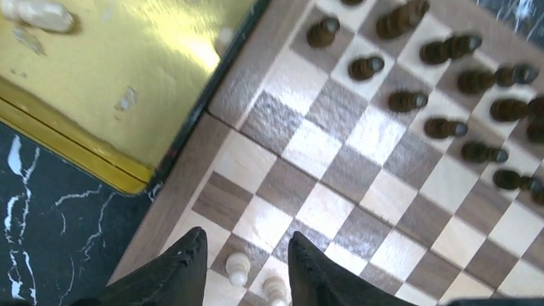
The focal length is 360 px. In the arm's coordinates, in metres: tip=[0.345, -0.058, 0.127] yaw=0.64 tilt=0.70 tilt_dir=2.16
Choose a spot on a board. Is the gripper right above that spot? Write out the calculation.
Board: pixel (325, 166)
Spot straight below the gripper: (241, 198)
Offset right in the image ≈ 0.054 m
Offset up in the image ≈ 0.022 m
Image right, in the arm's axes = (cos(yaw), sin(yaw)) = (cos(0.64), sin(0.64)) = (0.802, 0.597)
Image up, in the arm's axes = (-sin(yaw), cos(yaw)) = (-0.597, 0.802)
Move = offset right × image right + offset up × image up = 0.054 × (0.802, 0.597) + 0.022 × (-0.597, 0.802) = (0.030, 0.050) m
New position = tip + move = (0.345, -0.058) + (0.030, 0.050) = (0.375, -0.008) m
Length of the move = √(0.030² + 0.050²) = 0.058 m
Lined up (within 0.02 m)? 0.058 ≥ 0.02, so no
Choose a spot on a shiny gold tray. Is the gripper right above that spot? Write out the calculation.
Shiny gold tray: pixel (136, 53)
Spot straight below the gripper: (241, 198)
Offset right in the image ≈ -0.069 m
Offset up in the image ≈ 0.094 m
Image right, in the arm's axes = (cos(yaw), sin(yaw)) = (cos(0.64), sin(0.64)) = (0.802, 0.597)
Image up, in the arm's axes = (-sin(yaw), cos(yaw)) = (-0.597, 0.802)
Move = offset right × image right + offset up × image up = -0.069 × (0.802, 0.597) + 0.094 × (-0.597, 0.802) = (-0.111, 0.034) m
New position = tip + move = (0.345, -0.058) + (-0.111, 0.034) = (0.234, -0.024) m
Length of the move = √((-0.111)² + 0.034²) = 0.116 m
Lined up (within 0.02 m)? 0.116 ≥ 0.02, so no
